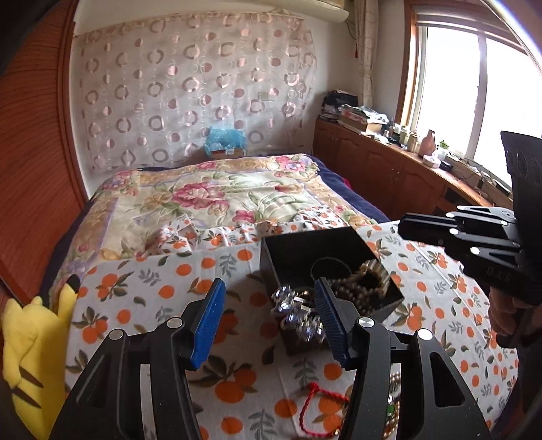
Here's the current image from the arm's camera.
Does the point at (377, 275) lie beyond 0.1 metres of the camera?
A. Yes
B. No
A
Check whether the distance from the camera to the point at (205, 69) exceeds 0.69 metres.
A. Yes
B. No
A
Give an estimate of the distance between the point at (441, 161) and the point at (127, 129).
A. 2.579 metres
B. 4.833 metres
A
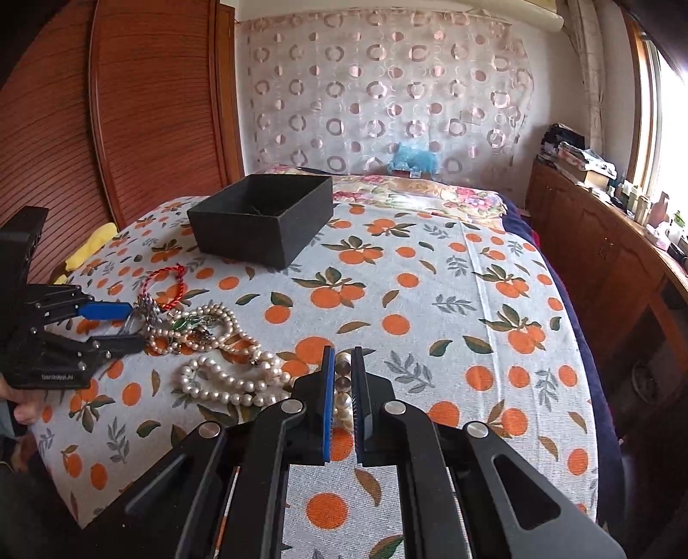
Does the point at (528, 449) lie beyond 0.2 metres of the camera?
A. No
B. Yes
A
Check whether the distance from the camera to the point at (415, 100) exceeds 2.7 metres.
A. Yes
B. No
B
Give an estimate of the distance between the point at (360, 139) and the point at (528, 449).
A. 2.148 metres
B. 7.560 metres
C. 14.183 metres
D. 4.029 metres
A
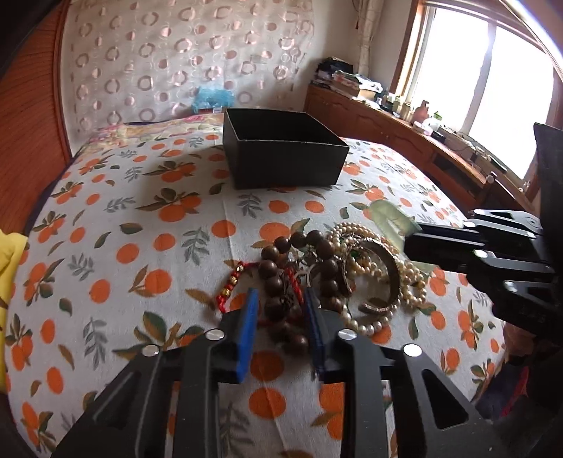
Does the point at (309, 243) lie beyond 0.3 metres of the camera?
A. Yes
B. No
B
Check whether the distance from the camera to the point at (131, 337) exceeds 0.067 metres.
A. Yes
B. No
A
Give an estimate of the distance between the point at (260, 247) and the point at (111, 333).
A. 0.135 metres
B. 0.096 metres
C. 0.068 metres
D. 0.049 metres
A
